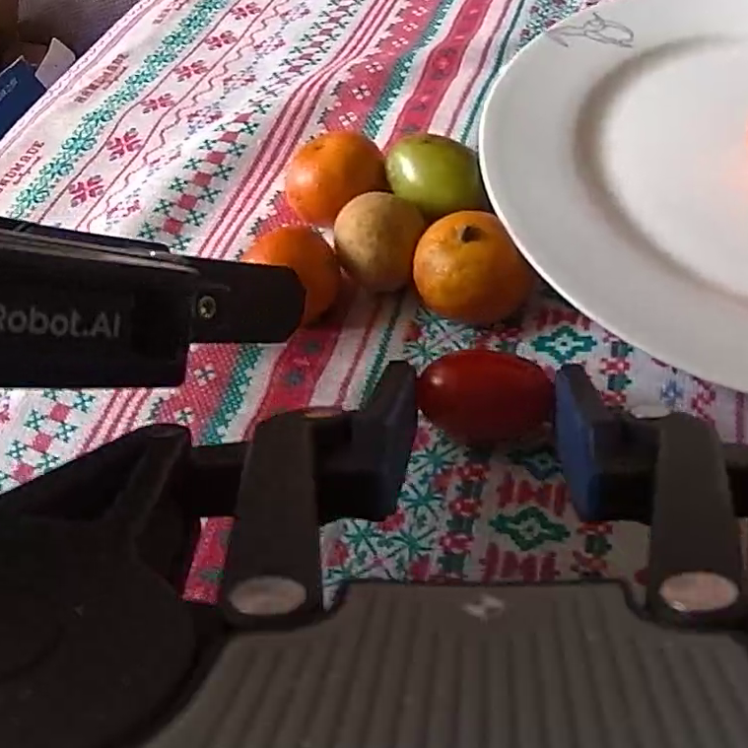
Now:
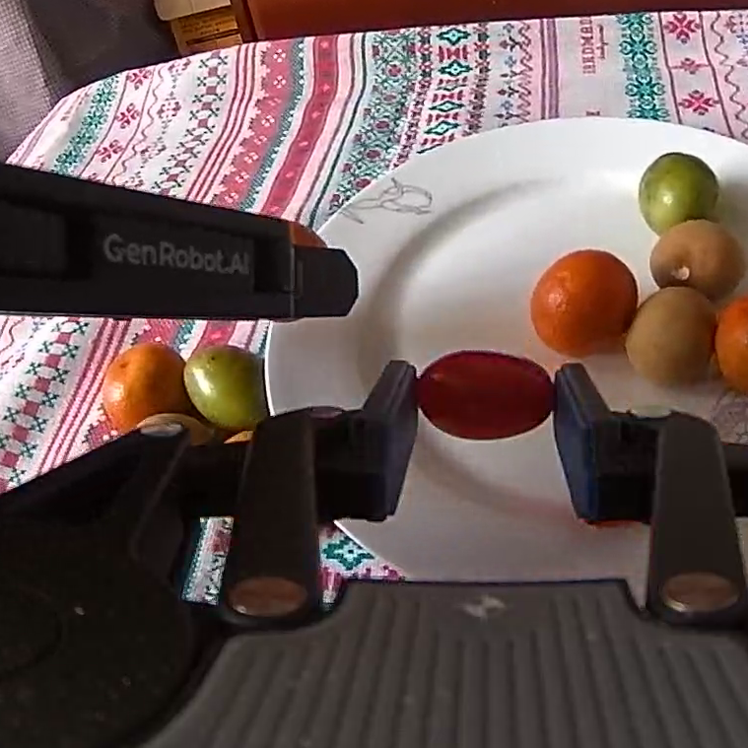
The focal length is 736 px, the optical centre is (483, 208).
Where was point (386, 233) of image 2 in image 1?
[591, 58]
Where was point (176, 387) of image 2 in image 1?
[375, 174]
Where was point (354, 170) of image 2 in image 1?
[541, 11]
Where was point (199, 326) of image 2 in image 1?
[384, 133]
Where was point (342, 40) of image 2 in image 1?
out of view
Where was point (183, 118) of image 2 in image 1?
out of view
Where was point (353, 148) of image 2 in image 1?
out of view
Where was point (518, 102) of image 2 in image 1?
out of view
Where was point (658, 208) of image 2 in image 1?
out of view
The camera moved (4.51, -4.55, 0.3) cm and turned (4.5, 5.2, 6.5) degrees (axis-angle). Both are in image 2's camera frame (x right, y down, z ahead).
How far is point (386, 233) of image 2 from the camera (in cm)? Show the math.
In image 1: (591, 58)
Lens distortion: small
With the camera's turn undone = (591, 58) rotated by (-4.5, -5.2, -6.5) degrees = (509, 111)
Disparity in x = 509 - 386 = 123 px
Pixels from centre = 509 - 483 = 26 px
Depth = (focal length · move right - pixels from centre · move ahead) / disparity = (736 · 4.51 - 26 · 0.3) / 123 = (3319.36 - 7.8) / 123 = 3311.56 / 123 = 26.9 cm
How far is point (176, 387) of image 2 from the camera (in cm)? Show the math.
In image 1: (375, 174)
Lens distortion: too large to triangulate
Estimated depth ≈ 21.7 cm
